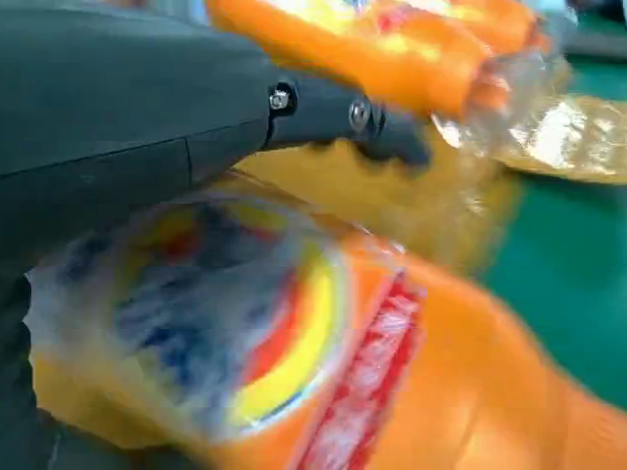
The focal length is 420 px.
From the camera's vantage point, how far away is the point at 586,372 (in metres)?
0.163

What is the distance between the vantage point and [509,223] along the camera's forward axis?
220mm

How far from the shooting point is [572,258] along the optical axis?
204 millimetres

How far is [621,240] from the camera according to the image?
0.215 metres

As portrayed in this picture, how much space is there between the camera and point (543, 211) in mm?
227

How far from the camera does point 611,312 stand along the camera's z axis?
18.3 centimetres
